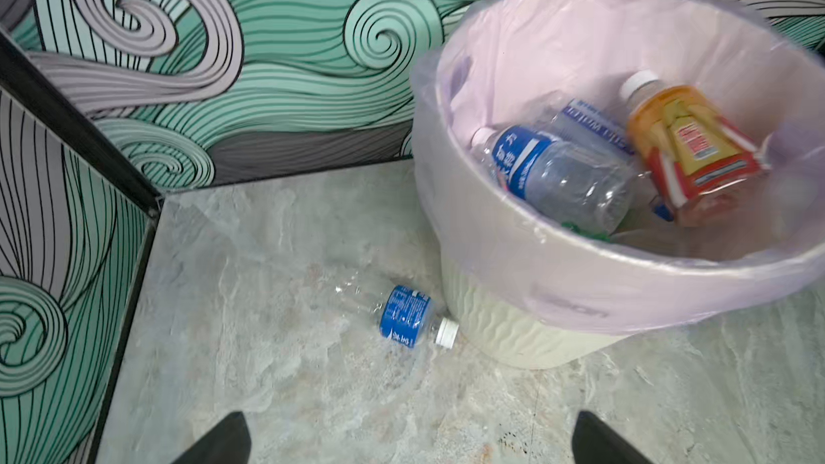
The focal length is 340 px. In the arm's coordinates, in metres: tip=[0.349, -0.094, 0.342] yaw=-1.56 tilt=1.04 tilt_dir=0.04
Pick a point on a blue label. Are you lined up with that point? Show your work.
Blue label: at (402, 319)
Going straight down, the gripper lands at: (418, 457)
Offset right in the picture: about -0.017 m
Offset up in the picture: about 0.126 m
Picture right, in the arm's axes = (cos(yaw), sin(yaw)) = (cos(-1.56), sin(-1.56)) = (0.011, -1.000)
Picture up, in the arm's axes = (-sin(yaw), cos(yaw)) = (1.000, 0.011)
Move = offset right * picture right + offset up * picture up = -0.017 * (0.011, -1.000) + 0.126 * (1.000, 0.011) = (0.126, 0.018) m
New position = tip + move = (0.349, -0.094) + (0.126, 0.018) = (0.475, -0.076) m
Distance to move = sqrt(0.126^2 + 0.018^2) = 0.127 m
Lined up (within 0.02 m)? 0.127 >= 0.02, so no
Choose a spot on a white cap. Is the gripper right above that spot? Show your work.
White cap: at (643, 77)
Going straight down, the gripper lands at: (418, 457)
Offset right in the picture: about 0.220 m
Offset up in the picture: about 0.279 m
Picture right, in the arm's axes = (cos(yaw), sin(yaw)) = (cos(-1.56), sin(-1.56)) = (0.011, -1.000)
Picture up, in the arm's axes = (-sin(yaw), cos(yaw)) = (1.000, 0.011)
Move = offset right * picture right + offset up * picture up = 0.220 * (0.011, -1.000) + 0.279 * (1.000, 0.011) = (0.281, -0.217) m
New position = tip + move = (0.349, -0.094) + (0.281, -0.217) = (0.630, -0.311) m
Distance to move = sqrt(0.281^2 + (-0.217)^2) = 0.355 m
Lined up (within 0.02 m)? 0.355 >= 0.02, so no
